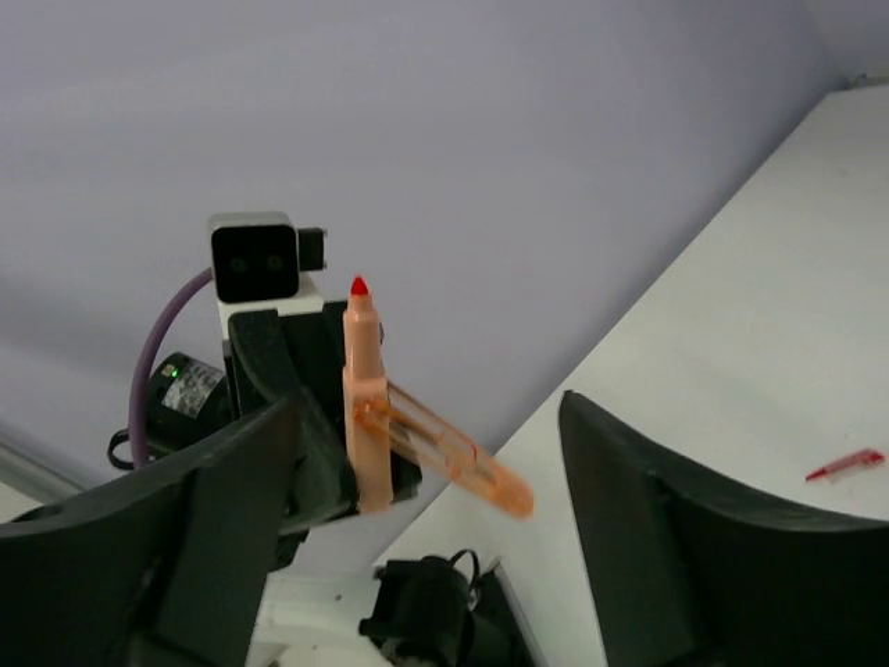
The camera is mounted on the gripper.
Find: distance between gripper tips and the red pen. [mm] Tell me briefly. Looks like 385 millimeters.
